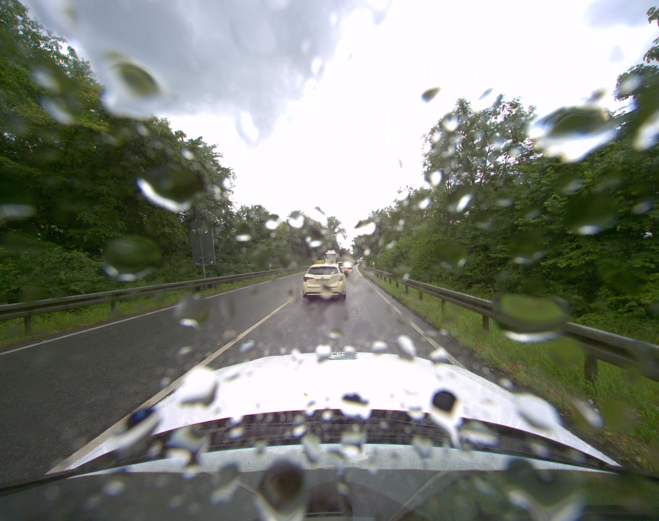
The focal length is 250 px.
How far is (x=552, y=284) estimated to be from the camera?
6.78m

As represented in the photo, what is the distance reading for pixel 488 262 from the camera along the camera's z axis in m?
11.5

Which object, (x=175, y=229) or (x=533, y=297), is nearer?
(x=533, y=297)

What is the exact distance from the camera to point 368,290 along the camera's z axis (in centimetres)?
1280

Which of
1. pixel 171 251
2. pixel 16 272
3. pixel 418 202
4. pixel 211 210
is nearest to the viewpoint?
pixel 16 272

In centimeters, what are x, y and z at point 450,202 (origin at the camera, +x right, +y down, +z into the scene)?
(842, -404, 1791)

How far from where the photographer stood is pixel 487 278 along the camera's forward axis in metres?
11.1

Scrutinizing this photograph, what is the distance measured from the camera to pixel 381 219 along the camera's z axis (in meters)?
51.5

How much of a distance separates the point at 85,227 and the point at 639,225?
20.0 meters

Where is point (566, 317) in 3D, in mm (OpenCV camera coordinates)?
(5713, 1421, 6073)

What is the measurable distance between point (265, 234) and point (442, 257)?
89.8ft

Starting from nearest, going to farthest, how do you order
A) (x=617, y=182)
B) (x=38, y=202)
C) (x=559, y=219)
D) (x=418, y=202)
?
(x=617, y=182), (x=559, y=219), (x=38, y=202), (x=418, y=202)

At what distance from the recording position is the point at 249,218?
116 ft

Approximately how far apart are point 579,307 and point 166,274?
16.6m

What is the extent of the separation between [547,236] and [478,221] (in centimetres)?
785

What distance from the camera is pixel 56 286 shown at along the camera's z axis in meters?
7.77

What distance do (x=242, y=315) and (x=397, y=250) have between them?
20.4 meters

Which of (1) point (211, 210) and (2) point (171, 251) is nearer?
(2) point (171, 251)

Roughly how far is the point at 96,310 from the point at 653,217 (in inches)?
570

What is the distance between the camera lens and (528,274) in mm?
7947

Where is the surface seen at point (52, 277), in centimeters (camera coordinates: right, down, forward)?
(-886, 59, 775)

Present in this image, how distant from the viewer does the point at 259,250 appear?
29.4m

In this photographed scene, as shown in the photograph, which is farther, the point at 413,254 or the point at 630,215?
the point at 413,254
